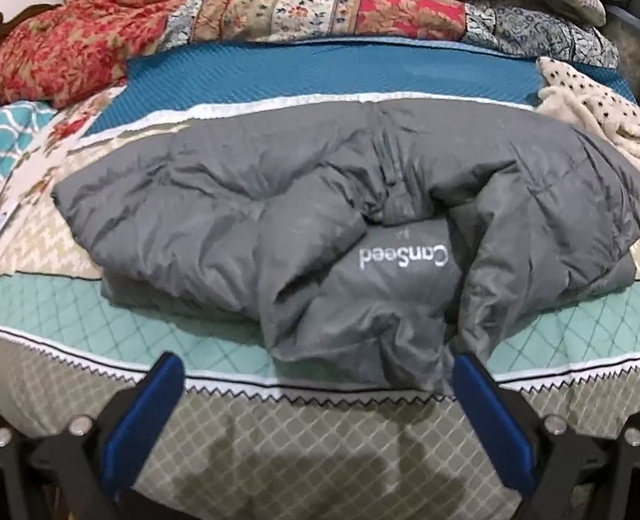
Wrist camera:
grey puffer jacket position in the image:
[344, 230]
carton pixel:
Not in view
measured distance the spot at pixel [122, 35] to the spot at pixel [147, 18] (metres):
0.082
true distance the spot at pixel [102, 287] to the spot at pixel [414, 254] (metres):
0.267
